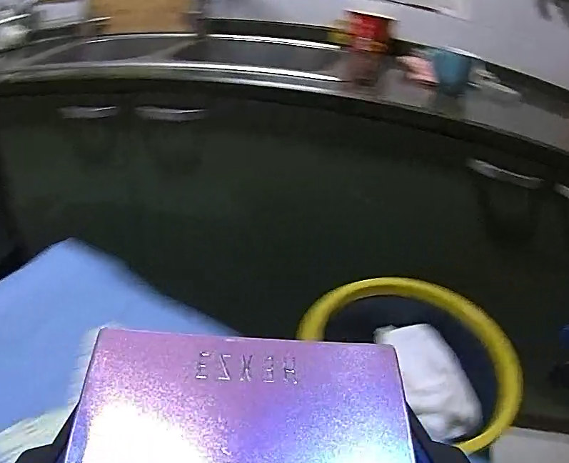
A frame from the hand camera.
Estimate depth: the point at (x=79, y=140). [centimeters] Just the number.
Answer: 85.6
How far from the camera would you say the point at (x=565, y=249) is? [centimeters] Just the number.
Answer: 76.3
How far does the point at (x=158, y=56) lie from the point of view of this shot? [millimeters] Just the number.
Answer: 886
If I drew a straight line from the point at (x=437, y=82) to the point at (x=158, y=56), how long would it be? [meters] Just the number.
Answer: 0.582
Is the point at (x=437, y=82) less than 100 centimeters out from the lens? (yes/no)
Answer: Yes
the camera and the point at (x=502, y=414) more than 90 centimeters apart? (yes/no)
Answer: No
